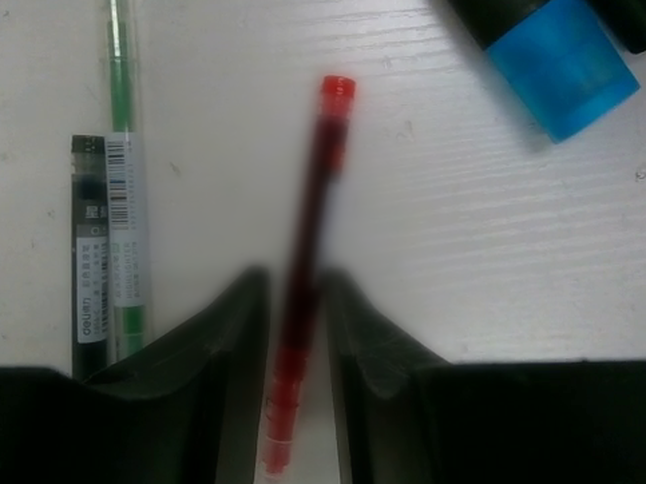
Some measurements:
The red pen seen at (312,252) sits 151 mm from the camera.
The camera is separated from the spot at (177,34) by 145 mm.
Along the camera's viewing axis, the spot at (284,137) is 148 mm out.
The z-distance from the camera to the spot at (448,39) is 145 mm.
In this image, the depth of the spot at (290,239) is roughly 152 mm.
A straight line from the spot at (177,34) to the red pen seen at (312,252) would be 73 mm long.
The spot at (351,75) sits 146 mm from the camera.
